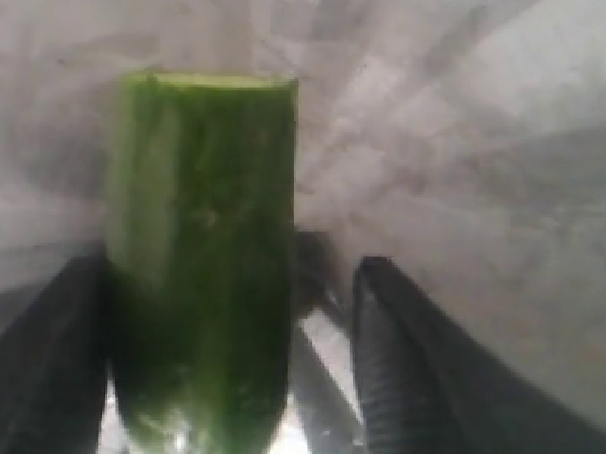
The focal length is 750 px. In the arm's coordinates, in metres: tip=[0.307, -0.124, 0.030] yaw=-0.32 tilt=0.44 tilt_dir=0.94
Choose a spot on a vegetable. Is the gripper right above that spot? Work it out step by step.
Vegetable: pixel (205, 144)
Going straight down, the gripper lands at: (233, 341)
Offset right in the image ≈ -0.007 m
Offset up in the image ≈ 0.030 m
Image right, in the arm's axes = (cos(yaw), sin(yaw)) = (cos(-0.32), sin(-0.32)) = (0.949, -0.315)
Image up, in the arm's axes = (-sin(yaw), cos(yaw)) = (0.315, 0.949)
Move = offset right · image right + offset up · image up = -0.007 · (0.949, -0.315) + 0.030 · (0.315, 0.949) = (0.003, 0.031) m
New position = tip + move = (0.307, -0.124) + (0.003, 0.031) = (0.310, -0.093) m
Length of the move = √(0.003² + 0.031²) = 0.031 m
Lined up (within 0.02 m)? 0.031 ≥ 0.02, so no
